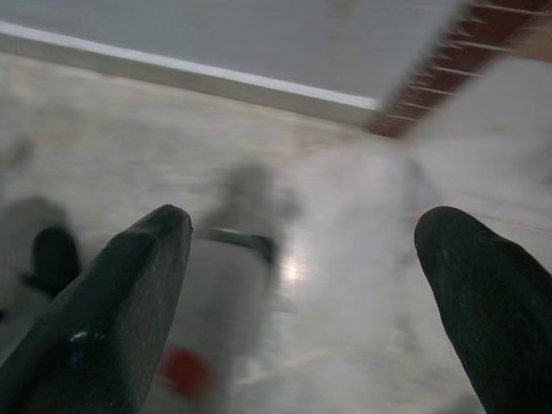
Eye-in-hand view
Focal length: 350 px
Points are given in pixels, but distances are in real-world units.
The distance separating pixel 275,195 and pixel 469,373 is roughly 22.6 in.
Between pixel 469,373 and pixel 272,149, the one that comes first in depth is pixel 469,373.
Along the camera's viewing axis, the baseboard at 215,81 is 23.8 in out.
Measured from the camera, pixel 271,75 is 22.0 in away.
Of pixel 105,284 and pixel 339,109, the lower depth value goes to pixel 105,284.
